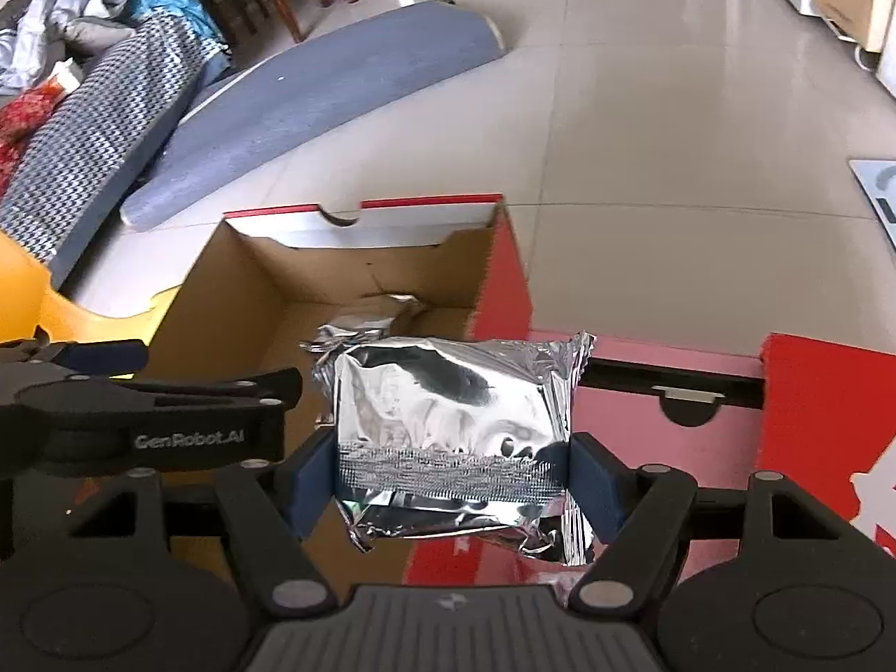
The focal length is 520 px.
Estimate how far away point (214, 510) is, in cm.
7.9
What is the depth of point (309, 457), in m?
0.110
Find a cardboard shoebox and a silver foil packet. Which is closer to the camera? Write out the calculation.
Cardboard shoebox: pixel (272, 275), depth ≈ 44.5 cm
Silver foil packet: pixel (452, 436), depth ≈ 12.7 cm
Comparison: 12.7 < 44.5
Answer: silver foil packet
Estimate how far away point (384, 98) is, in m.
1.134
